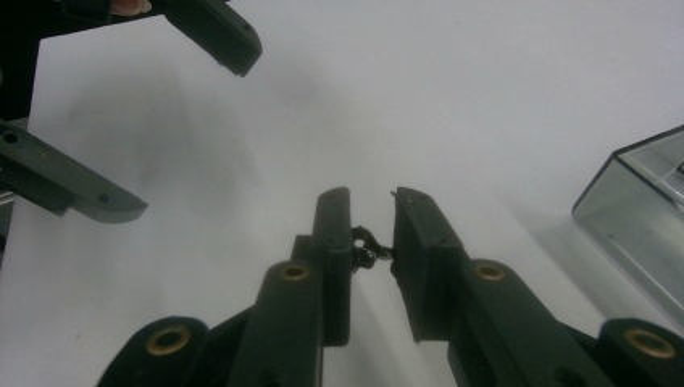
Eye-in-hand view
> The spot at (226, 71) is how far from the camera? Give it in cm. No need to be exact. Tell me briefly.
Measured from the camera, the spot at (226, 71) is 25 centimetres away.
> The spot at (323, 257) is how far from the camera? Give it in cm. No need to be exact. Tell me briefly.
Measured from the camera, the spot at (323, 257) is 7 centimetres away.
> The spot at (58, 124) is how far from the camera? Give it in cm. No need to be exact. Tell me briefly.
Measured from the camera, the spot at (58, 124) is 23 centimetres away.
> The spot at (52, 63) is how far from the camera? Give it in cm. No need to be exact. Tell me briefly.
Measured from the camera, the spot at (52, 63) is 27 centimetres away.
